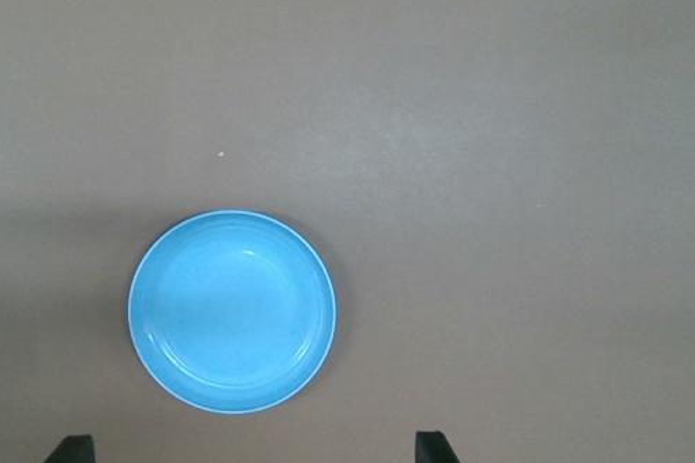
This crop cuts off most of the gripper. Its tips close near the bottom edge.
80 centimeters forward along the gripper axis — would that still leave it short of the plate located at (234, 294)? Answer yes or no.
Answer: No.
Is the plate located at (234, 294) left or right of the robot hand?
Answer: Left, no doubt.
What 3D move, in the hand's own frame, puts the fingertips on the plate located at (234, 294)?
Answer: It's 4.2 centimeters to the left, 3.2 centimeters down and 36.9 centimeters forward in the gripper's frame.
